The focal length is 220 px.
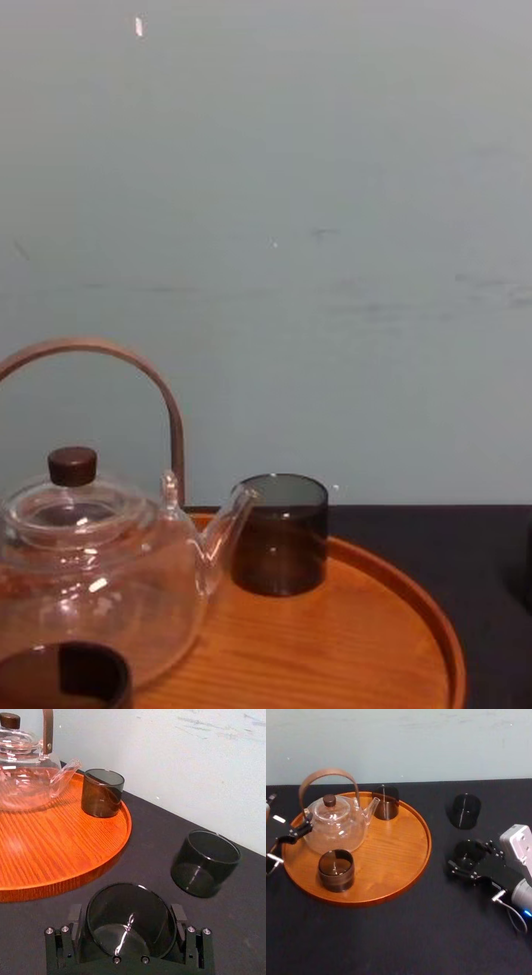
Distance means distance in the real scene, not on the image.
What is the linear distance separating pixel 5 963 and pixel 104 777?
29.7cm

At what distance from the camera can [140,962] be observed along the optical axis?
0.119 metres

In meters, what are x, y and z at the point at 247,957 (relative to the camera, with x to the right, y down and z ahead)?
(0.112, 0.114, 0.218)

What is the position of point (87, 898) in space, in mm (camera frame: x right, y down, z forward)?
(-49, 60, 230)

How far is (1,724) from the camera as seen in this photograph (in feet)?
0.948

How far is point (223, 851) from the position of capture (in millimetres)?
289

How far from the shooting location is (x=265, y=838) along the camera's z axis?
1.271ft

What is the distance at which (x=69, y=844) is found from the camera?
287 millimetres

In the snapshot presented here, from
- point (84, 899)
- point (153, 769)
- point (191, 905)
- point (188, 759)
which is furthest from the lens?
point (153, 769)

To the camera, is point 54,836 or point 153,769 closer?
point 54,836

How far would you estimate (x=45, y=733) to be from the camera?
0.283m

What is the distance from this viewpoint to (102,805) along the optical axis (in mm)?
347

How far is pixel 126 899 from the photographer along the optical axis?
19.2 cm

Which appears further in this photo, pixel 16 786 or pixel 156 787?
pixel 156 787

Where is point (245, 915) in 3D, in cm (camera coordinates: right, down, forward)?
(13.3, 8.8, 26.4)

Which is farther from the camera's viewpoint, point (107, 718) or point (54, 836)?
point (107, 718)

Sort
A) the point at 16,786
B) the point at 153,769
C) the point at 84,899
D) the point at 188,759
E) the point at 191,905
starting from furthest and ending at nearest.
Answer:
the point at 153,769 → the point at 188,759 → the point at 16,786 → the point at 191,905 → the point at 84,899

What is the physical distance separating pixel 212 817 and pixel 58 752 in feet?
1.374

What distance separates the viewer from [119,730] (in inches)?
17.67

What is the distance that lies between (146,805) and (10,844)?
0.276m

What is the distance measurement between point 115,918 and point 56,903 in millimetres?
65

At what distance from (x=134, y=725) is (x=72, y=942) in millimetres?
414

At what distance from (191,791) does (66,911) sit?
320 millimetres
